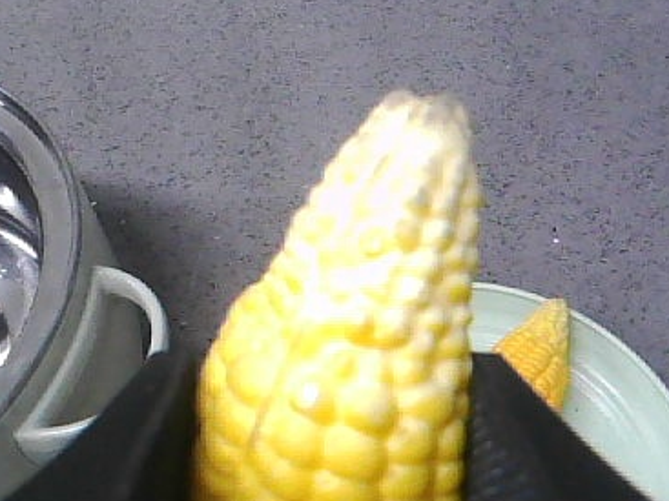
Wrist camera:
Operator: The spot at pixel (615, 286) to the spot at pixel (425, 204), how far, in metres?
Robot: 0.405
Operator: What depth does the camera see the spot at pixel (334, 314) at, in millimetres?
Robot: 106
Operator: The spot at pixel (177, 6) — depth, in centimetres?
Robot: 63.6
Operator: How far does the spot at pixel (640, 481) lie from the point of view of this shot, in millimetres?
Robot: 415
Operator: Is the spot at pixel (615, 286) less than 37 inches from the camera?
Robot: yep
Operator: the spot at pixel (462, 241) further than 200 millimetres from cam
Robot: nope
